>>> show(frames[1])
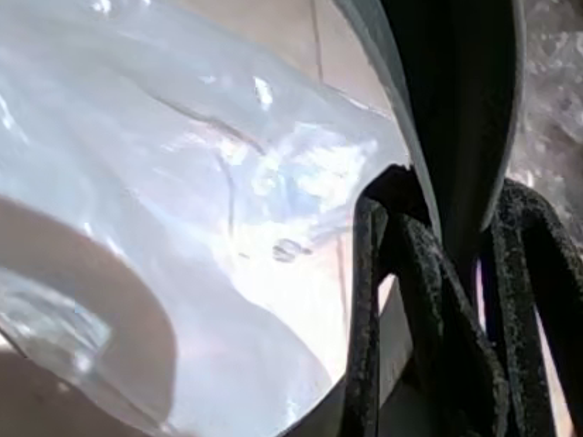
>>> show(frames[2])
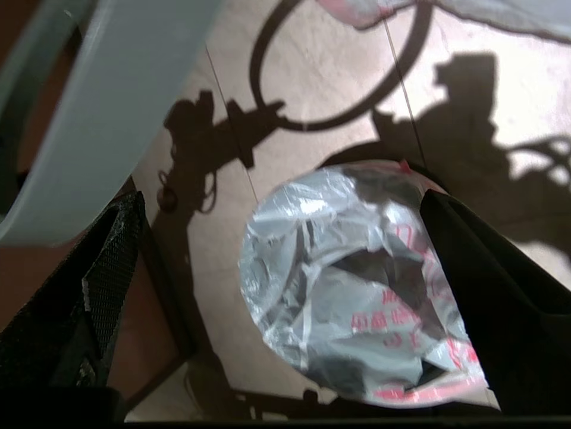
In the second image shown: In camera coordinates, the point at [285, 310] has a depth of forty-six centimetres.
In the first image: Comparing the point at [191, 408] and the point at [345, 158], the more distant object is the point at [345, 158].
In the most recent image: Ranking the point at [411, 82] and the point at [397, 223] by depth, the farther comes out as the point at [411, 82].
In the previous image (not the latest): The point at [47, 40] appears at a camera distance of forty-eight centimetres.
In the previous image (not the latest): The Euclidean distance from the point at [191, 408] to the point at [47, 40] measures twenty centimetres.
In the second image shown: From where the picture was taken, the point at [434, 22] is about fifty-five centimetres away.
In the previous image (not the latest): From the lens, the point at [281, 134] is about fifty-seven centimetres away.
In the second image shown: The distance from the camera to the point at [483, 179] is fifty-eight centimetres.
